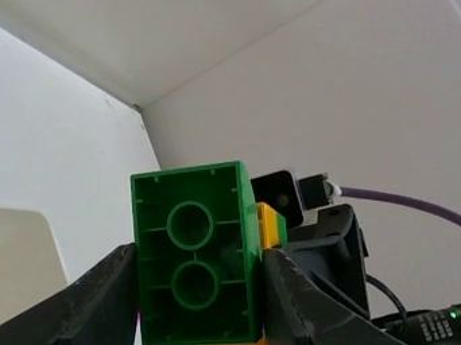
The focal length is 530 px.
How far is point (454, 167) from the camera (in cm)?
76.7
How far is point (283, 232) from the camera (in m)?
0.245
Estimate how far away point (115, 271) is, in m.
0.120
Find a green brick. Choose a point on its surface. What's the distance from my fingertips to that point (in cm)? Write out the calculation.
Where the fingertips would meet: pixel (208, 259), depth ≈ 14.9 cm
Green brick: pixel (194, 213), depth ≈ 14.6 cm
Forward = object depth − fingertip depth = 14.6 − 14.9 = -0.3 cm
Right of the fingertips ≈ -0.4 cm
Down from the fingertips ≈ -1.3 cm
Straight-line distance = √(forward² + right² + down²) = √((-0.3)² + (-0.4)² + (-1.3)²) = 1.4 cm
